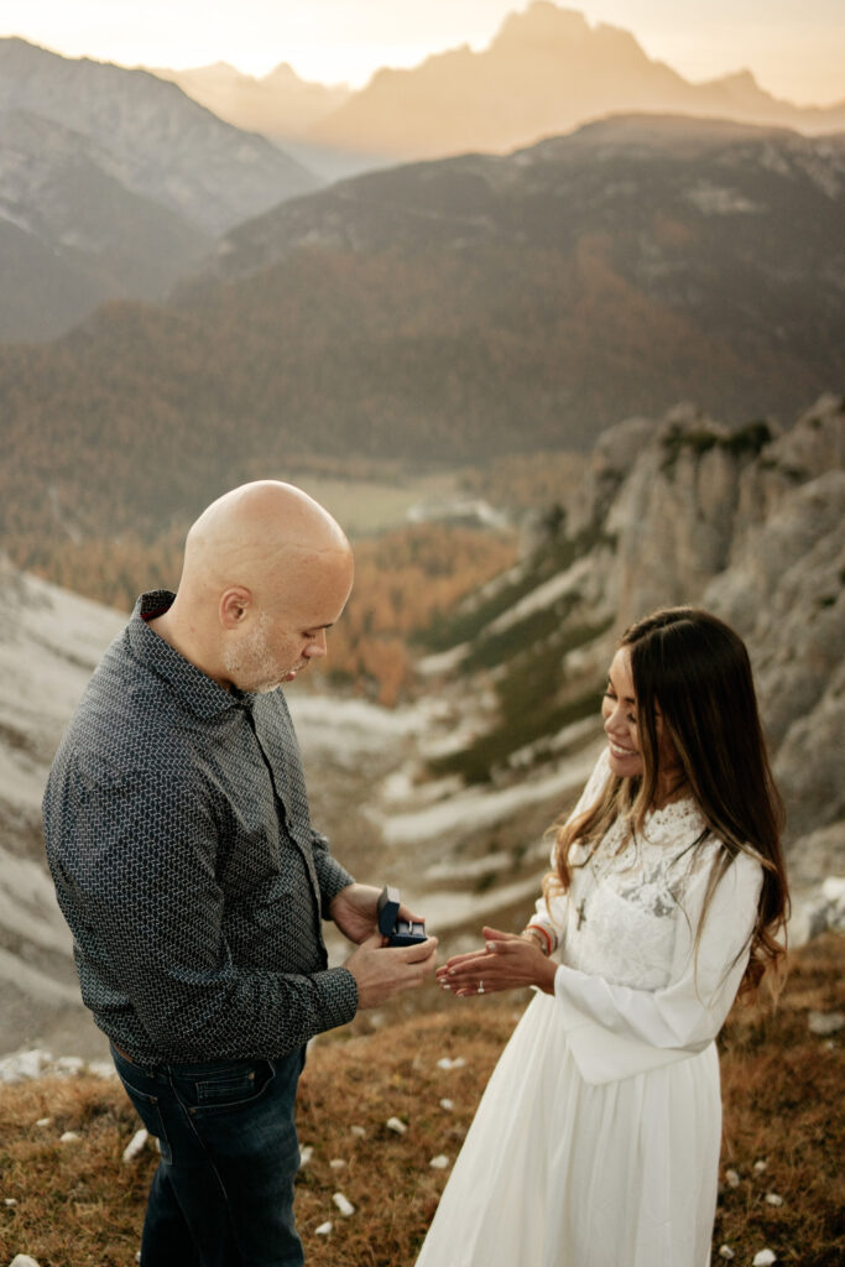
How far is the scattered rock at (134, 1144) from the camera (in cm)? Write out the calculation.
Opposite edges: (146, 1129), (125, 1163)
Real span ≈ 16.4 cm
Apparent span = √((146 − 125)² + (1163 − 1129)²) = 40 px
Focal length ≈ 920 px
Distance from the camera = focal length × real span ÷ apparent span = 920 × 16.4 ÷ 40 = 377.2 cm
